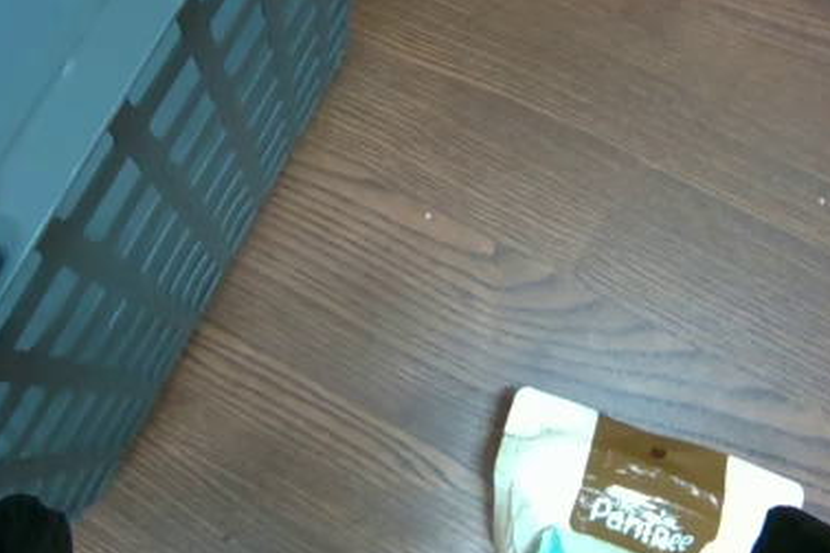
Q: In a 1x2 grid whose cells are indexed by decreasing x, which cell contains the blue-grey slatted plastic basket at 16,73, column 0 or column 1?
A: column 1
Q: Moving the beige snack pouch at 651,503 away from the photo's centre by pushing: which side is the pusher on, left or right?
A: left
Q: Is the beige snack pouch at 651,503 closer to the right or left edge of the photo?
A: right
Q: Dragging the blue-grey slatted plastic basket at 16,73 to the left in the image: away from the centre or toward the centre?
A: away from the centre
